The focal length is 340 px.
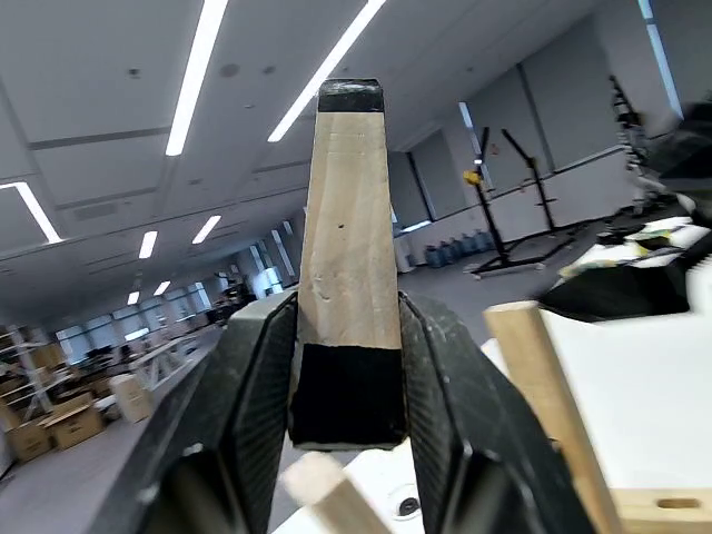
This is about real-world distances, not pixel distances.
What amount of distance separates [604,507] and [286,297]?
26.3 cm

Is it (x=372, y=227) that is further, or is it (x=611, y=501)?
(x=611, y=501)

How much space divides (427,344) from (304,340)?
0.04 meters

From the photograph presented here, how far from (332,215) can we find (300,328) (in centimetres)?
3.7

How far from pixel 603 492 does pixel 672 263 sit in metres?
0.16

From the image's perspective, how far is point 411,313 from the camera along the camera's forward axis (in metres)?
0.08

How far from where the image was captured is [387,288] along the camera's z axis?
9.7 centimetres

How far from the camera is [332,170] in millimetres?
112

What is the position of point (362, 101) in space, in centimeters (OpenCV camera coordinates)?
(0.2, -7.1, 13.1)

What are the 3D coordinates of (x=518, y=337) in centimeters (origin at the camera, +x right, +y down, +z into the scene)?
(11.7, 3.8, 24.1)

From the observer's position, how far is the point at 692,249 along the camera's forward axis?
0.16 metres

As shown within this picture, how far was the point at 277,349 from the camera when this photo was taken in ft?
0.24

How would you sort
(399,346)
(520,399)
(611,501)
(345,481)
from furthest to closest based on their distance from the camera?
(611,501)
(345,481)
(399,346)
(520,399)

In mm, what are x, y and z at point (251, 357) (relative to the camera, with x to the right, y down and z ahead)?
(-20, 14, 64)

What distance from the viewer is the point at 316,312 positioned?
0.303ft

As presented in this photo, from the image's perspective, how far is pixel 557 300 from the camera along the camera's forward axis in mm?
159

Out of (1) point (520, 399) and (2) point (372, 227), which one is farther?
(2) point (372, 227)

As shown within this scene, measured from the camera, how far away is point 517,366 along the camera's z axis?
244mm

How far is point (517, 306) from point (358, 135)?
0.626 ft

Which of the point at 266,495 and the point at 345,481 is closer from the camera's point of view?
the point at 266,495

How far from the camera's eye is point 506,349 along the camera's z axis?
249 mm

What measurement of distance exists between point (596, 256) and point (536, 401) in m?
1.06

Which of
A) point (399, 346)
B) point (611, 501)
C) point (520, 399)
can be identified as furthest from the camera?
point (611, 501)
